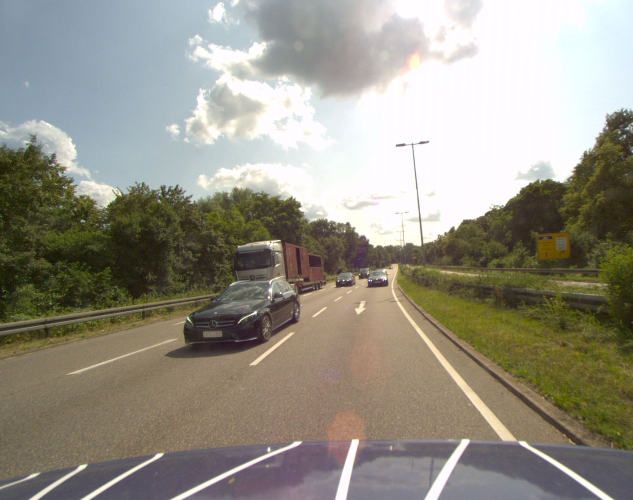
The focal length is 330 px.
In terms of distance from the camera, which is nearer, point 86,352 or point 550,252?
point 86,352

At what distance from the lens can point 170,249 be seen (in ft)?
76.5

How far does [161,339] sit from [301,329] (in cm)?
424

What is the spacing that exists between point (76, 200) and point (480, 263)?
53.4 m

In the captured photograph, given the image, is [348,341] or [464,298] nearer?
[348,341]

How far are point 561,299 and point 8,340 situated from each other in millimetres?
13377

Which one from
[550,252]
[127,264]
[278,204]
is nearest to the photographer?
[127,264]

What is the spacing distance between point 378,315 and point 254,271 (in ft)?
34.0

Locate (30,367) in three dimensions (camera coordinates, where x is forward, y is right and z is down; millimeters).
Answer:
(8143, -6445, 2723)

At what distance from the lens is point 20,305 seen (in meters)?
11.9

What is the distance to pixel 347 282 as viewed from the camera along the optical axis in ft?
109

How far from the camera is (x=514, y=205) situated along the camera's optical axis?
63517 millimetres

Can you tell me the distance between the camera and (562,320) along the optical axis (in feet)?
19.0

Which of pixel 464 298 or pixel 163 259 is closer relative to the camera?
pixel 464 298

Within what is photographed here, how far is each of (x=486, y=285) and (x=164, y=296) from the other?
18.1 meters

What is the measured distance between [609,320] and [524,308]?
3.20m

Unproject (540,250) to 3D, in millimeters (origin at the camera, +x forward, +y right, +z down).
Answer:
(26156, 19531, -7)

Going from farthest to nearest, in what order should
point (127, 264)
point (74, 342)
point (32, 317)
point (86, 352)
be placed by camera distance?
point (127, 264) → point (32, 317) → point (74, 342) → point (86, 352)

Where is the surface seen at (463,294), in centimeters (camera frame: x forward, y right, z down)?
(1194, 578, 172)

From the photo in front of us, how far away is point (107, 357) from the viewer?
8.37 metres

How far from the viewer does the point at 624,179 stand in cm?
2936

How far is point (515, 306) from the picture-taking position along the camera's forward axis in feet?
26.1

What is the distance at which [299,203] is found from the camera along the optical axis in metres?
54.8
